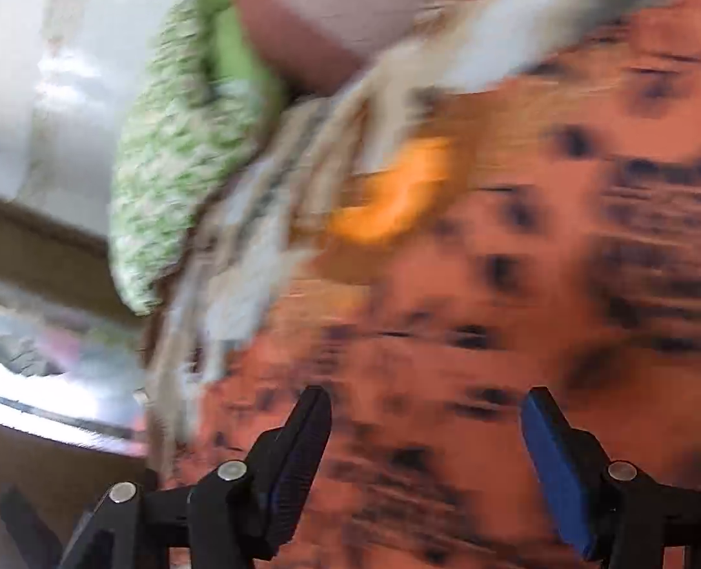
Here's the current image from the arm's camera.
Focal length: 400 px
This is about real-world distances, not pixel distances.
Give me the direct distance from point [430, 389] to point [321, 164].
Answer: approximately 25.8 cm
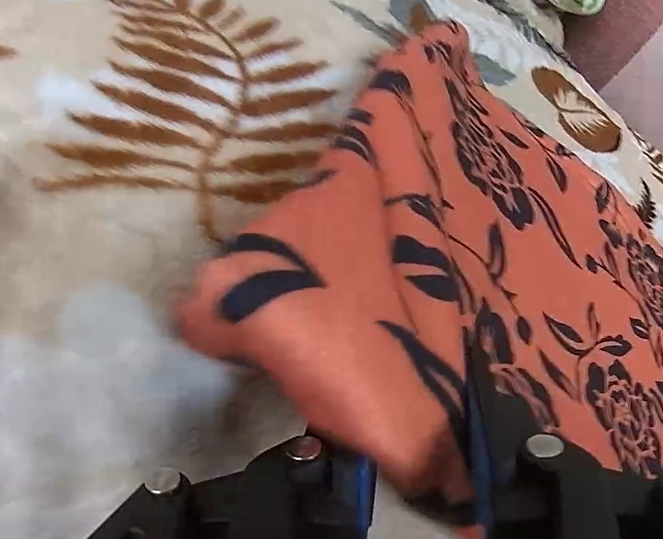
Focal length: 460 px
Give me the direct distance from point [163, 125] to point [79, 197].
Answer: approximately 4.5 cm
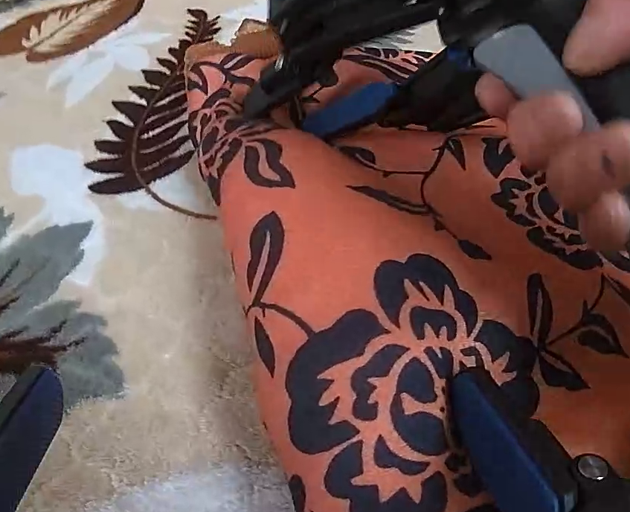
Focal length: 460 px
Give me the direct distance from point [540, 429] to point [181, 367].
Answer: approximately 12.2 cm
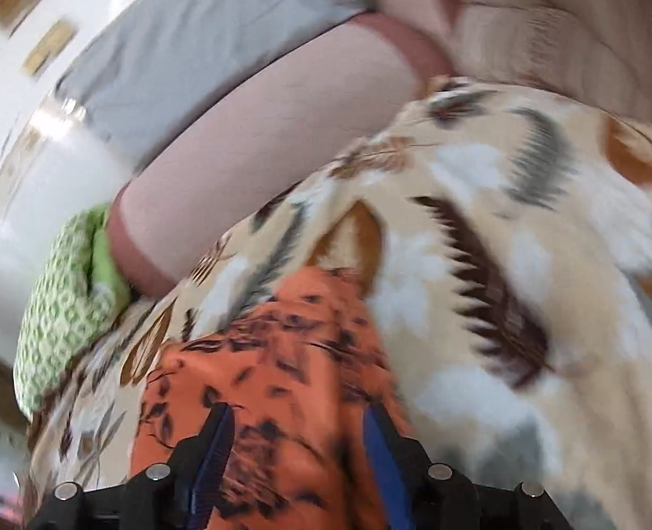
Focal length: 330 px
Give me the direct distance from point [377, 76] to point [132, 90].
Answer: approximately 50.8 cm
